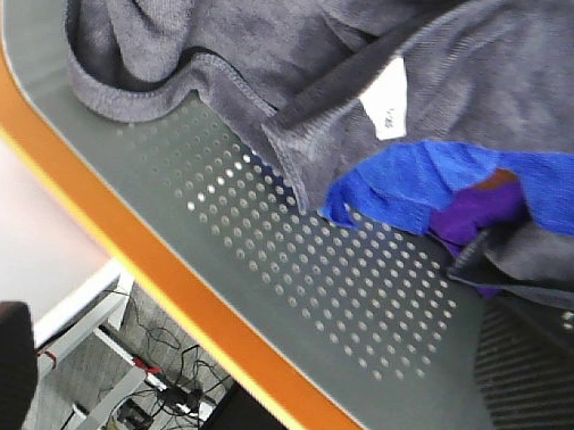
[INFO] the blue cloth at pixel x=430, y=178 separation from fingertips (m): 0.235
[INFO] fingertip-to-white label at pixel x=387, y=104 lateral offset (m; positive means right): 0.061
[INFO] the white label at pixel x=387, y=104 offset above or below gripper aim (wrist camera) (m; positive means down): -0.019
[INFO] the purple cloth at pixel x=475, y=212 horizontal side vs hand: right
